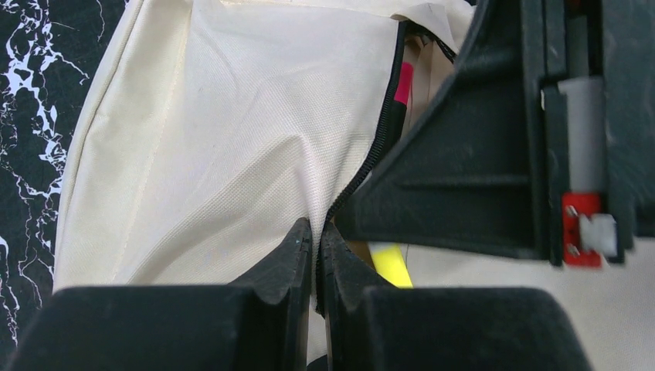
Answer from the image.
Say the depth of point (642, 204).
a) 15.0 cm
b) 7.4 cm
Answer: b
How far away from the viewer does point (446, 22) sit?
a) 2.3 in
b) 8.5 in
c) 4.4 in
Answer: b
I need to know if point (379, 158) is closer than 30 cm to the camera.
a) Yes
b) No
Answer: a
